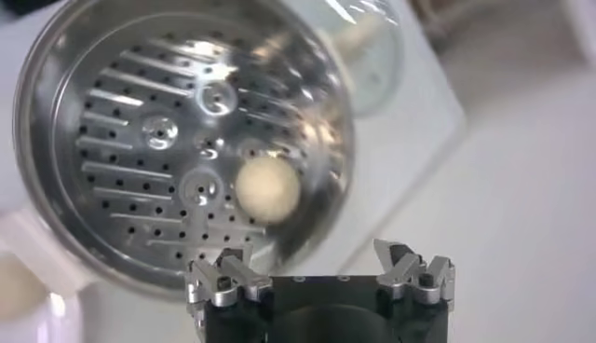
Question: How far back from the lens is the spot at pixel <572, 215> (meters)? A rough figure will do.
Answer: It's 0.43m away.

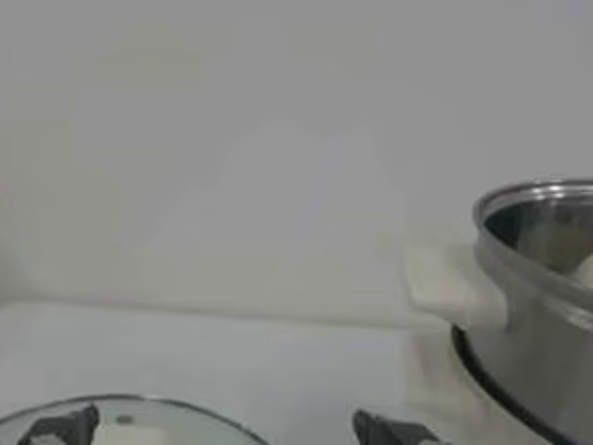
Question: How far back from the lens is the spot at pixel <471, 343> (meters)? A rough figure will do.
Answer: It's 0.35m away.

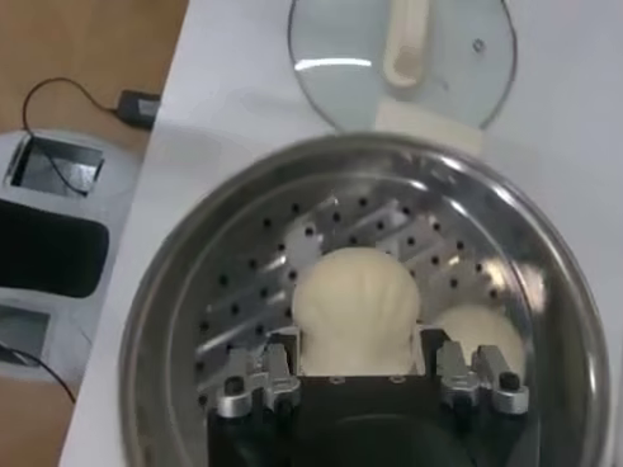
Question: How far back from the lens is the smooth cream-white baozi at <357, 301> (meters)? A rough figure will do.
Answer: It's 0.22m away.

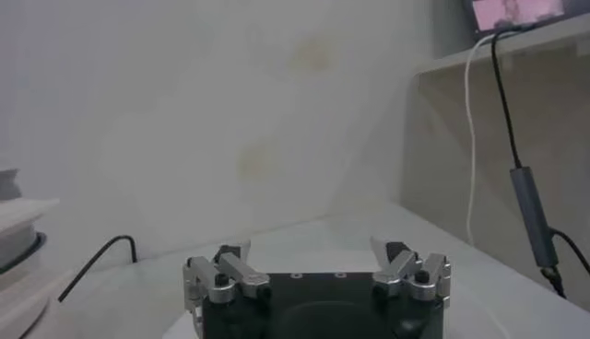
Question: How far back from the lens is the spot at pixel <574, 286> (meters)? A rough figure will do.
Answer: It's 0.70m away.

